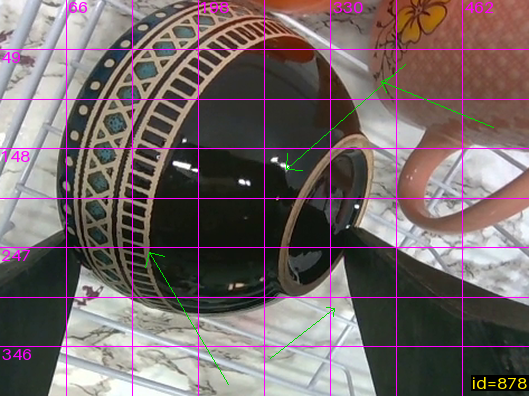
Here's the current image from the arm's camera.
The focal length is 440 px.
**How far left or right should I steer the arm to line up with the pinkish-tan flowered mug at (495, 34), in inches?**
3 in right.

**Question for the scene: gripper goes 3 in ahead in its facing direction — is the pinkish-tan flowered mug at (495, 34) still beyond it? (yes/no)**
No.

